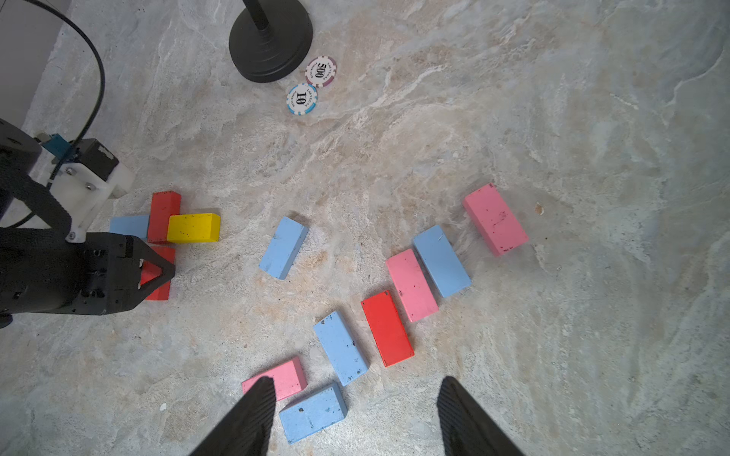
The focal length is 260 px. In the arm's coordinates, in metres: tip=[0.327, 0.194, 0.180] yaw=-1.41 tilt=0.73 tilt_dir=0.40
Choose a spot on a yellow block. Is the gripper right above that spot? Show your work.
Yellow block: pixel (191, 227)
Going straight down, the gripper lands at: (390, 338)
Error right in the picture ≈ -0.232 m
Error up in the picture ≈ 0.114 m
Picture right, in the arm's axes = (cos(yaw), sin(yaw)) = (cos(-1.41), sin(-1.41)) = (0.160, -0.987)
Picture up, in the arm's axes = (-sin(yaw), cos(yaw)) = (0.987, 0.160)
Move = error right × picture right + error up × picture up = -0.232 × (0.160, -0.987) + 0.114 × (0.987, 0.160) = (0.075, 0.247) m
Target = tip + move = (0.327, 0.194) + (0.075, 0.247) = (0.402, 0.441) m
Distance to move = √(0.075² + 0.247²) = 0.258 m
Lined up (within 0.02 m)? 0.258 ≥ 0.02, so no
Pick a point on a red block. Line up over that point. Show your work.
Red block: pixel (381, 314)
Going straight down, the gripper lands at: (390, 338)
Error right in the picture ≈ -0.007 m
Error up in the picture ≈ 0.020 m
Picture right, in the arm's axes = (cos(yaw), sin(yaw)) = (cos(-1.41), sin(-1.41)) = (0.160, -0.987)
Picture up, in the arm's axes = (-sin(yaw), cos(yaw)) = (0.987, 0.160)
Move = error right × picture right + error up × picture up = -0.007 × (0.160, -0.987) + 0.020 × (0.987, 0.160) = (0.019, 0.010) m
Target = tip + move = (0.327, 0.194) + (0.019, 0.010) = (0.346, 0.204) m
Distance to move = √(0.019² + 0.010²) = 0.021 m
Lined up before the move (within 0.02 m)? 0.021 ≥ 0.02, so no
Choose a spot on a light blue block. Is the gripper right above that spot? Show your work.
Light blue block: pixel (313, 414)
Going straight down, the gripper lands at: (390, 338)
Error right in the picture ≈ -0.073 m
Error up in the picture ≈ -0.065 m
Picture right, in the arm's axes = (cos(yaw), sin(yaw)) = (cos(-1.41), sin(-1.41)) = (0.160, -0.987)
Picture up, in the arm's axes = (-sin(yaw), cos(yaw)) = (0.987, 0.160)
Move = error right × picture right + error up × picture up = -0.073 × (0.160, -0.987) + (-0.065) × (0.987, 0.160) = (-0.076, 0.062) m
Target = tip + move = (0.327, 0.194) + (-0.076, 0.062) = (0.251, 0.256) m
Distance to move = √((-0.076)² + 0.062²) = 0.098 m
Lined up (within 0.02 m)? 0.098 ≥ 0.02, so no
